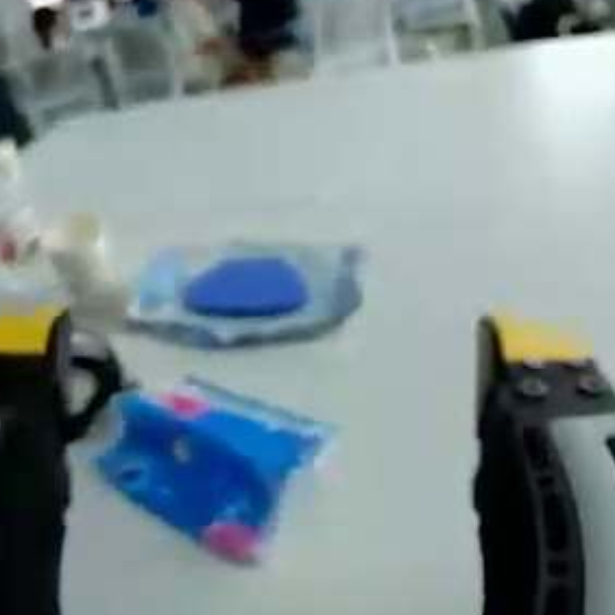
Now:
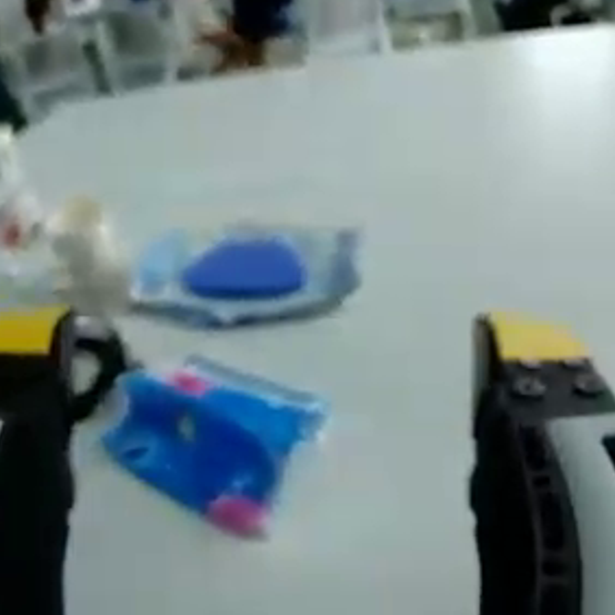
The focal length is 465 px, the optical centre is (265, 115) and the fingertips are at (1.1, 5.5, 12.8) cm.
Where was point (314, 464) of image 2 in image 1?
[311, 490]
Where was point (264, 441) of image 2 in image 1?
[260, 466]
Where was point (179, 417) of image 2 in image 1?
[174, 440]
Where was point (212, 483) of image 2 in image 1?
[206, 508]
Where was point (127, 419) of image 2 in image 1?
[121, 441]
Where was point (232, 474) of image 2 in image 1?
[226, 499]
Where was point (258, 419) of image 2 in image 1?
[254, 443]
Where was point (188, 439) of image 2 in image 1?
[183, 462]
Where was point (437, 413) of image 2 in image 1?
[440, 432]
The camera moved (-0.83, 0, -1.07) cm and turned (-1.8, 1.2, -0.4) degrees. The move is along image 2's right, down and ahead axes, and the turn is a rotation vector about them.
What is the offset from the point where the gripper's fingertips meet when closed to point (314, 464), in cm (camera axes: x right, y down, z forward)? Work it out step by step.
Match in image 1: (311, 490)
Lens distortion: significant, but it mostly cancels in the depth
Corrected for the turn = (311, 490) rotated by (1.8, -1.2, 0.4) degrees = (298, 466)
Disparity in x = 298 − 314 = -16 px
Pixels from centre = 298 − 265 = 33 px
Depth = (focal length × move right − pixels from centre × move ahead) / disparity = (465 × (-0.83) − 33 × (-1.07)) / (-16) = (-385.95 − (-35.31)) / (-16) = -350.64 / (-16) = 21.9 cm
Right of the camera ≈ 2.9 cm
Down from the camera ≈ 20.9 cm
Offset = (right, down, depth) − fingertips = (2.9, 20.9, 21.9) − (1.1, 5.5, 12.8) = (1.8, 15.4, 9.1) cm
Would the fingertips close on that exact spot? no
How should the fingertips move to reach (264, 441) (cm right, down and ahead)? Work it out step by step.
Match in image 1: (260, 466)
Lens distortion: too large to triangulate
Depth ≈ 22.4 cm
Right of the camera ≈ 0.0 cm
Down from the camera ≈ 19.2 cm
Offset = (right, down, depth) − fingertips = (0.0, 19.2, 22.4) − (1.1, 5.5, 12.8) = (-1.1, 13.7, 9.6) cm
Would the fingertips close on that exact spot? no
